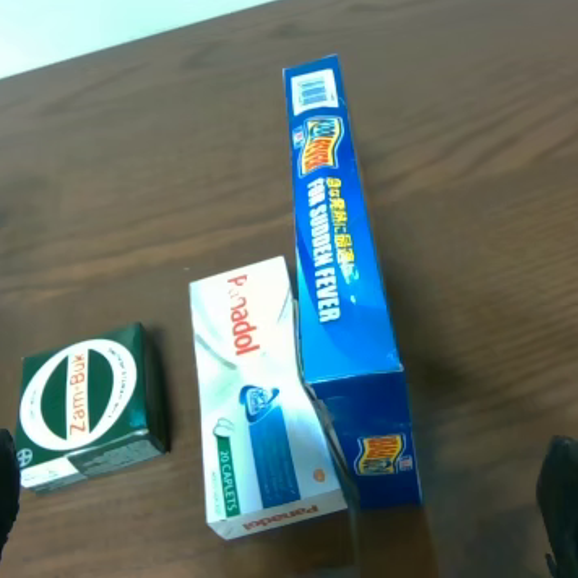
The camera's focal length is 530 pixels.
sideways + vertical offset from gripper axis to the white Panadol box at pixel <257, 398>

9 mm left, 61 mm down

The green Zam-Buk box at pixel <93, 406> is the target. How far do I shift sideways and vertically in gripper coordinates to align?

82 mm left, 75 mm down

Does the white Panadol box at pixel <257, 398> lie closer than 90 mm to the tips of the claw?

no

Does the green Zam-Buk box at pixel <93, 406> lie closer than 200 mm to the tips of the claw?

yes

